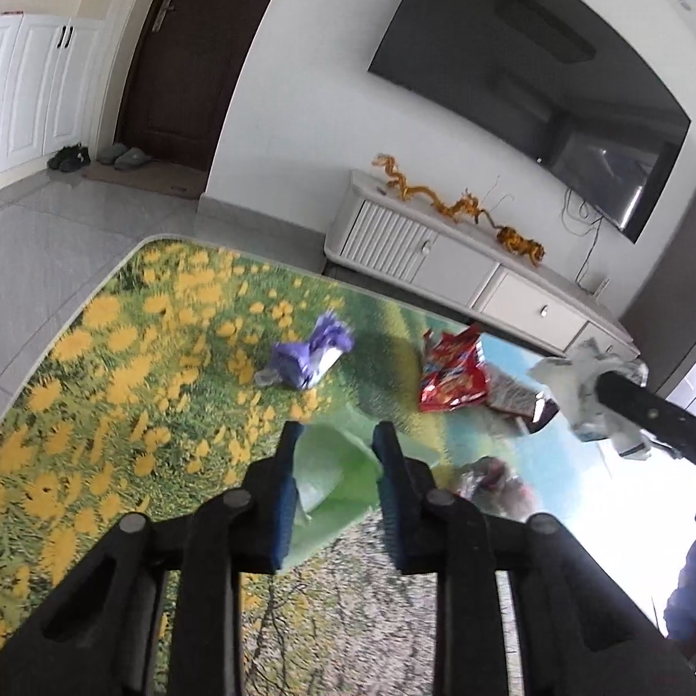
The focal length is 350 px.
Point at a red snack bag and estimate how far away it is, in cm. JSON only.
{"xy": [456, 378], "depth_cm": 31.3}
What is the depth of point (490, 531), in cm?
7.0
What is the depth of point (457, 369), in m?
0.304
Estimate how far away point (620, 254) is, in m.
1.454
